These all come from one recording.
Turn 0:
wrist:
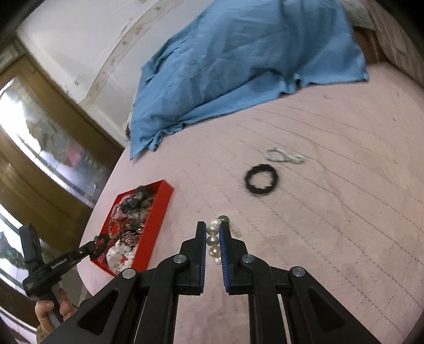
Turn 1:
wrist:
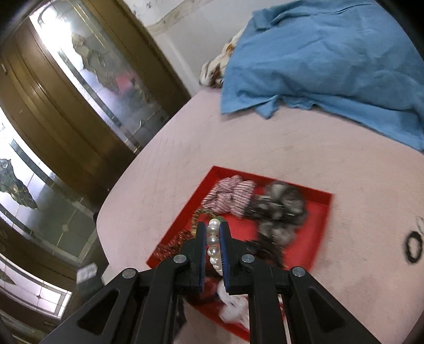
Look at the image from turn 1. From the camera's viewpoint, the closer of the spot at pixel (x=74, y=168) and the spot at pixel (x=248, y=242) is the spot at pixel (x=248, y=242).
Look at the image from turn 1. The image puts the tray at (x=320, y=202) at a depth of 22.0 cm.
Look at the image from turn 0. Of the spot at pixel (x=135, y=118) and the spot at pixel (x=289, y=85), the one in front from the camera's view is the spot at pixel (x=289, y=85).
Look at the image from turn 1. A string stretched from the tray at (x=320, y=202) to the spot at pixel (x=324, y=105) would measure 29.7 cm.
